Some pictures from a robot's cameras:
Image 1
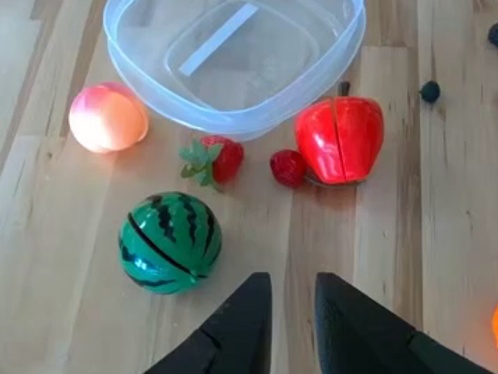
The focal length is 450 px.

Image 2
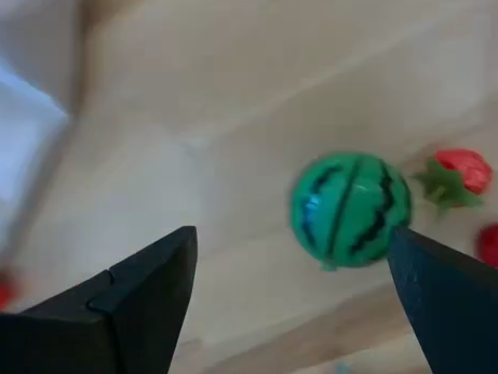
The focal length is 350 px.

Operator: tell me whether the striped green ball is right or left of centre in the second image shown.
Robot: Right
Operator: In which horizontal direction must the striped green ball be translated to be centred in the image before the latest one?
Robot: Right
